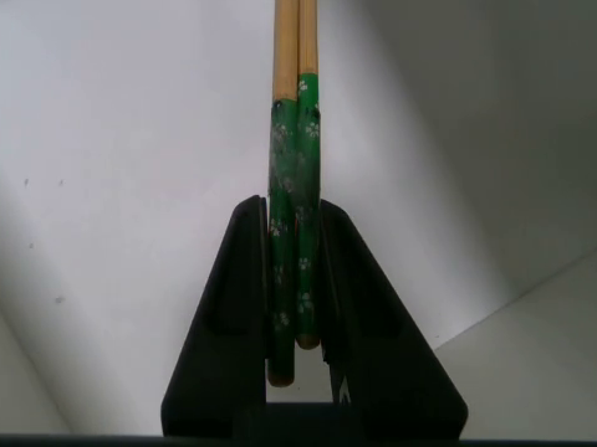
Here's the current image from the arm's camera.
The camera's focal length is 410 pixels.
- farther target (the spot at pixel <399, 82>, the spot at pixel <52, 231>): the spot at pixel <399, 82>
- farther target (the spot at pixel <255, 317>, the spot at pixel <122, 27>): the spot at pixel <122, 27>
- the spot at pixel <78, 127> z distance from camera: 19.6 cm
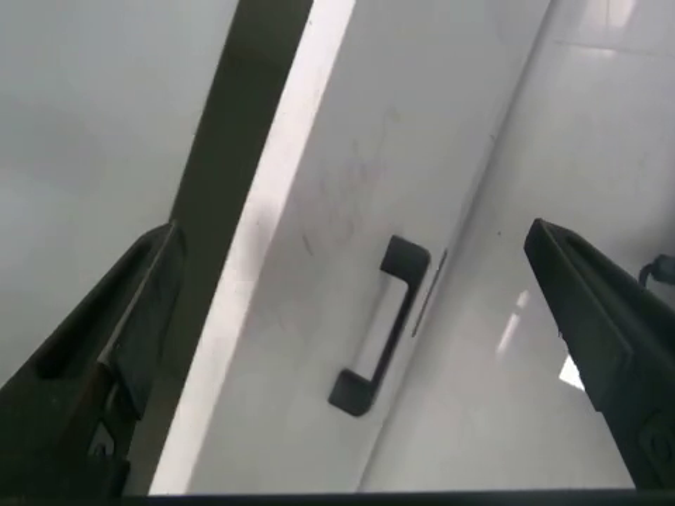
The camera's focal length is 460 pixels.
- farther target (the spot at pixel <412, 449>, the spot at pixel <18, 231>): the spot at pixel <412, 449>
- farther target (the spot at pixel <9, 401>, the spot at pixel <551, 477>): the spot at pixel <551, 477>
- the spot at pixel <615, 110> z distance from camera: 61.3 cm
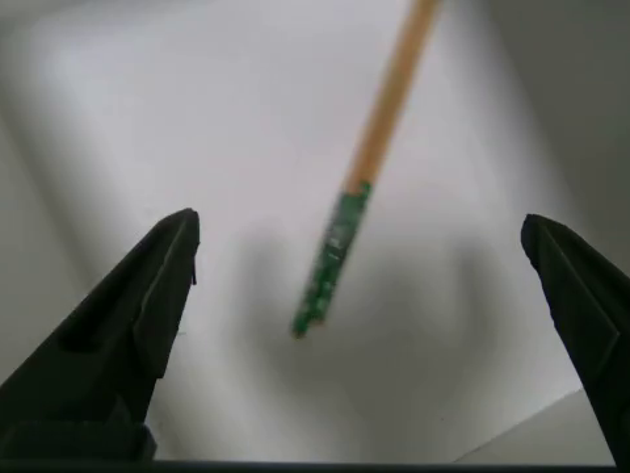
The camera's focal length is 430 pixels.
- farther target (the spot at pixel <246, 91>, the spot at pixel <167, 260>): the spot at pixel <246, 91>
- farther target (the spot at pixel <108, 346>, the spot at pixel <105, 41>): the spot at pixel <105, 41>
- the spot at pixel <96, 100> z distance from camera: 21.1 cm
